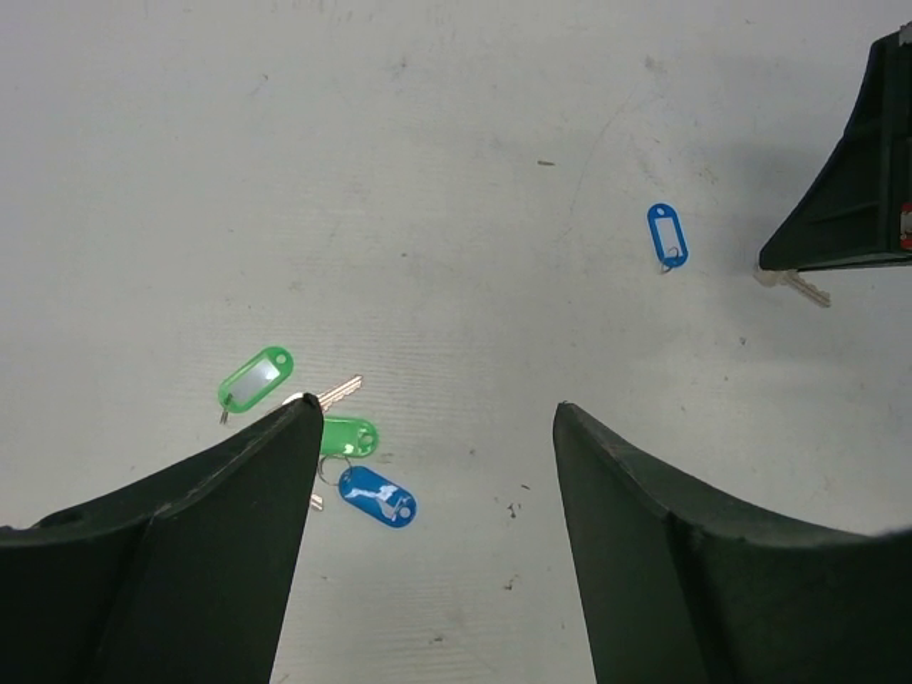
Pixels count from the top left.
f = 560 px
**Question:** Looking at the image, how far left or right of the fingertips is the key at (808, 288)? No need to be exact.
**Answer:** right by 26 cm

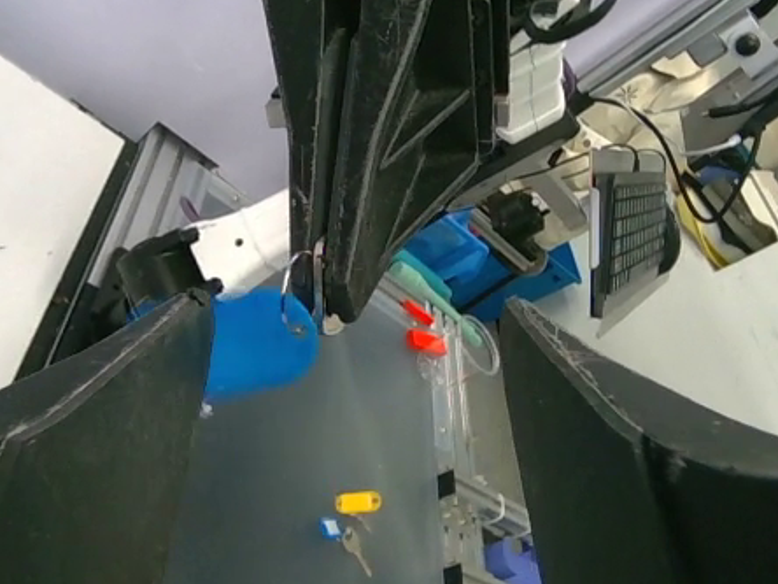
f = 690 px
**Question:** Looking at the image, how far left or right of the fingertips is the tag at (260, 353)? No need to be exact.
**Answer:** left by 2 cm

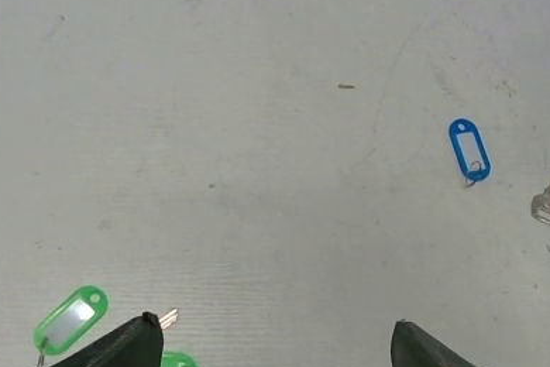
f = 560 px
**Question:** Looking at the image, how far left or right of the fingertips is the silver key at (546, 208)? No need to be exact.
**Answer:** right by 19 cm

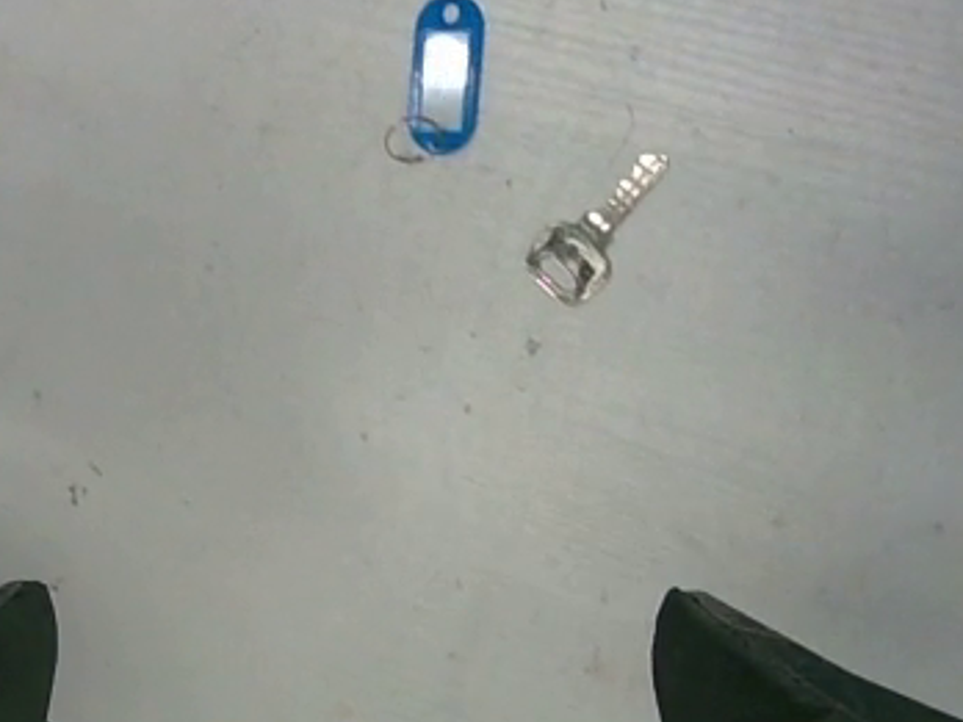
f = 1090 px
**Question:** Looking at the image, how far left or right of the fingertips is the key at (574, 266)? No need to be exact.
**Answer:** right by 7 cm

